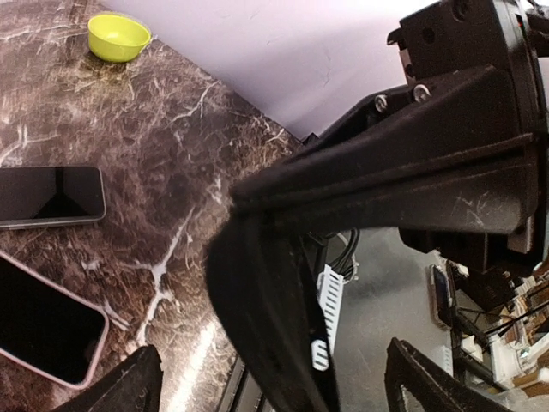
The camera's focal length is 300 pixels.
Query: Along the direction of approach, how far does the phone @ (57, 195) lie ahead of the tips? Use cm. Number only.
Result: 16.5
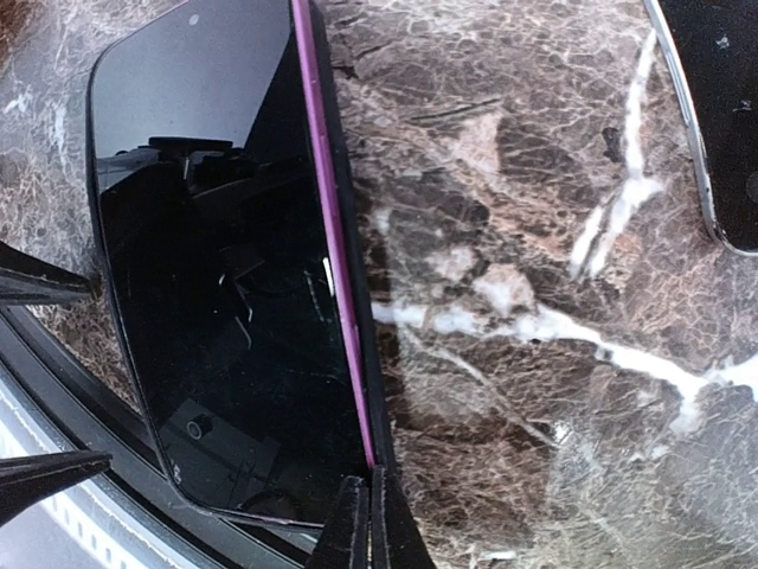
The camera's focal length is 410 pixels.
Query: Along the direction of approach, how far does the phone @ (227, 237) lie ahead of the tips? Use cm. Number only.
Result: 2.4
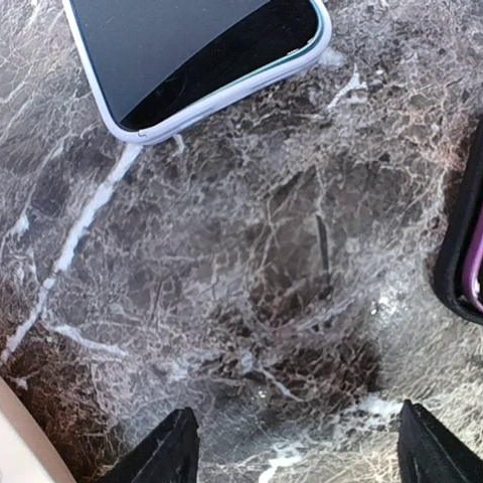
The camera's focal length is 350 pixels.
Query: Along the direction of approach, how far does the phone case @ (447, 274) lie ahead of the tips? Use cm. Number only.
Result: 2.5
